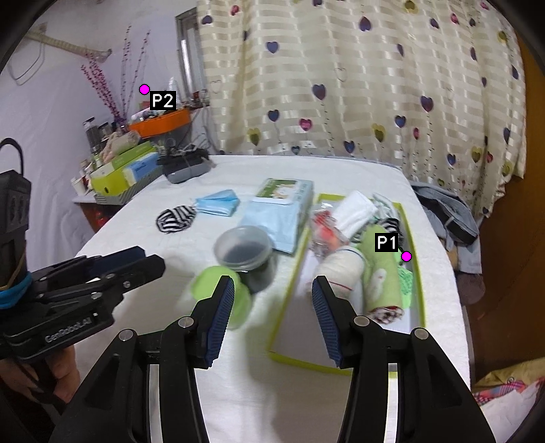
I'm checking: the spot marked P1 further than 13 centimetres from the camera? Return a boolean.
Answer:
True
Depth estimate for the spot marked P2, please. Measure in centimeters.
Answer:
78.1
